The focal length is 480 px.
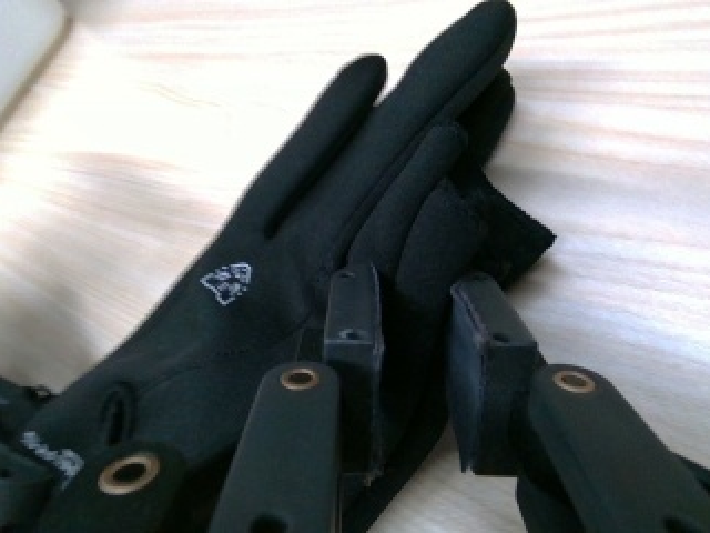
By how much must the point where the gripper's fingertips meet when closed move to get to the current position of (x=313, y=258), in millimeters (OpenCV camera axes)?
(-21, -11, 10)

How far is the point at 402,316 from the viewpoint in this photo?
3.88 inches

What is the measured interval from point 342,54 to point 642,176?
12.8 cm

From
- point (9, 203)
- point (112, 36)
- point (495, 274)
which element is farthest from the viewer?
point (112, 36)

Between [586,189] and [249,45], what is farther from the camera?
[249,45]

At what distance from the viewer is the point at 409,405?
0.320 ft

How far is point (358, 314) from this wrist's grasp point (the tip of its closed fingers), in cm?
3.1

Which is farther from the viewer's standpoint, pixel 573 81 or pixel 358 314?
pixel 573 81

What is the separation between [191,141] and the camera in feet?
0.734

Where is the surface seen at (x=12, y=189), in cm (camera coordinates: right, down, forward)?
(-20.5, -4.6, 28.8)

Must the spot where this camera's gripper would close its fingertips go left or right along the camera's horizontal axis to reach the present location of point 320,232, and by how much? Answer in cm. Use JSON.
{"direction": "left", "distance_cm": 1.9}

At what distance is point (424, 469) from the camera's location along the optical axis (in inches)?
3.87

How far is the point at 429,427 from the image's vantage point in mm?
99

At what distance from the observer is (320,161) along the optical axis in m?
0.130

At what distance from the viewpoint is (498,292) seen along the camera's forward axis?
89 millimetres

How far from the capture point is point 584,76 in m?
0.143

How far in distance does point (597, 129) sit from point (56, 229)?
248 mm

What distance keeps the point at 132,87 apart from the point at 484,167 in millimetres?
222

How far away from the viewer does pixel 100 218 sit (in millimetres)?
231

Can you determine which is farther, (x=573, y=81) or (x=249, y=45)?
(x=249, y=45)

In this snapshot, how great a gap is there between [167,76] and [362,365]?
243 mm

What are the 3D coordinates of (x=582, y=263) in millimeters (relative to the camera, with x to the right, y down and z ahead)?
(58, -1, 121)

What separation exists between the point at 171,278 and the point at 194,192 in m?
0.040

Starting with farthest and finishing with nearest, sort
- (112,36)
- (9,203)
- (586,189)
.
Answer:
(112,36), (9,203), (586,189)

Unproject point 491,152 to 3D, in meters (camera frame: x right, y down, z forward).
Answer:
(0.041, -0.035, 0.145)

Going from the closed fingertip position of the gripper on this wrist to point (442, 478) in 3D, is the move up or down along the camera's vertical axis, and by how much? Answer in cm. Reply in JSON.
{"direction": "down", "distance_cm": 3.8}

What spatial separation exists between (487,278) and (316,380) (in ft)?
0.140
